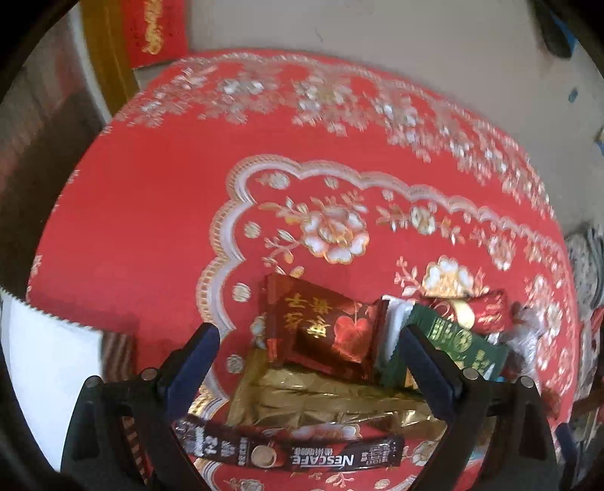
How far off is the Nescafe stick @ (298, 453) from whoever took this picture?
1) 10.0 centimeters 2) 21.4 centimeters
1)

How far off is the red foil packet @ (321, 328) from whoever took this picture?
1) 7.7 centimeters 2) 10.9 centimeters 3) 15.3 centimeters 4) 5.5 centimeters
2)

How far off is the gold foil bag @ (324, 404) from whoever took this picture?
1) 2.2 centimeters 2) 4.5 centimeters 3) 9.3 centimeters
3)

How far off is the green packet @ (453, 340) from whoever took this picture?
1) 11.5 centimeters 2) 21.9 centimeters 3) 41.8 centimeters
1)

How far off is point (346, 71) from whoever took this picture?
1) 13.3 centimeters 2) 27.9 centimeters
2)

